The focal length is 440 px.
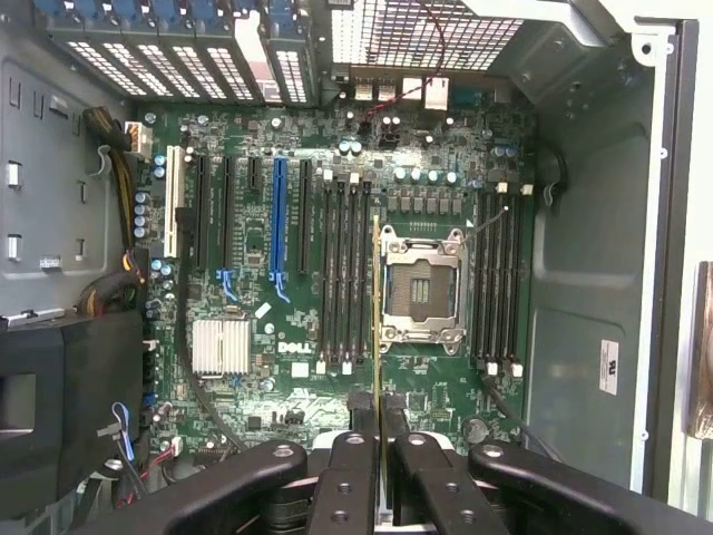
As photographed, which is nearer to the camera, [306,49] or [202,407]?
[306,49]

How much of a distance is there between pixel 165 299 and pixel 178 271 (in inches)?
1.00

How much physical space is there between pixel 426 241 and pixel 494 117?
116mm

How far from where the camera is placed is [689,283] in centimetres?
21.1

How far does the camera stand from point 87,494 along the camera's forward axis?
296 millimetres

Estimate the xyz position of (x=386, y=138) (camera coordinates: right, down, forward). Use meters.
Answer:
(0.024, -0.105, 0.343)

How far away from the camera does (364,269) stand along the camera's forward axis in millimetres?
354

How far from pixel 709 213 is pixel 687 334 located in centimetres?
6.1

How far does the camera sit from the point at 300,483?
3.80 inches

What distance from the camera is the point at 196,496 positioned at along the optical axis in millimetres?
82

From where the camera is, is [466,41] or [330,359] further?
[330,359]

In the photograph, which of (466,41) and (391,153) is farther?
(391,153)

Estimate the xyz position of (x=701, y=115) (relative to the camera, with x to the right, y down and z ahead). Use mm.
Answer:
(167, -76, 209)

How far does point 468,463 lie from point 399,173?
274 millimetres

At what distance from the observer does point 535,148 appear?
0.36 m

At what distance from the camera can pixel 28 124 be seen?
0.780ft

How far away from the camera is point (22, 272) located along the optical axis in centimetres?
23.8

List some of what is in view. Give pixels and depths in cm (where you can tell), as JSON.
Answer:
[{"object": "empty CPU socket", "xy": [422, 292], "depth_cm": 35.5}, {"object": "ram", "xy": [377, 323]}, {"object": "finned silver heatsink", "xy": [222, 347], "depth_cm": 34.9}, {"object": "green motherboard", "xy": [294, 347], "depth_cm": 35.6}]
